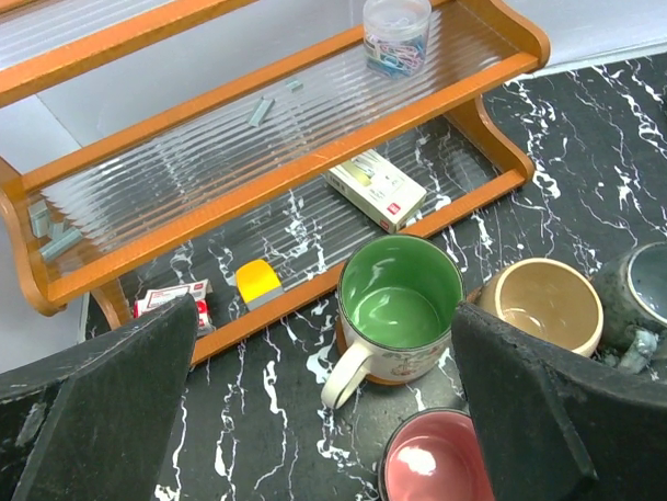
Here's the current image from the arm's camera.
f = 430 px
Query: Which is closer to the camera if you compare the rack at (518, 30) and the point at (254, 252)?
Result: The rack at (518, 30), I think.
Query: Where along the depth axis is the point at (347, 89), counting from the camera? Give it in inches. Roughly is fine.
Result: That's 16 in.
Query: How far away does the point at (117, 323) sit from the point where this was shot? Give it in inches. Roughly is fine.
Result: Around 17 in.
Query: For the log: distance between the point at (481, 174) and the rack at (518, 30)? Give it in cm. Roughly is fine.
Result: Around 17 cm, point to point.
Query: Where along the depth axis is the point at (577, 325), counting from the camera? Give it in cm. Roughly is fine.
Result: 37 cm from the camera.
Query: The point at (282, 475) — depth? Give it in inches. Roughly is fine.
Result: Estimated at 15 in.
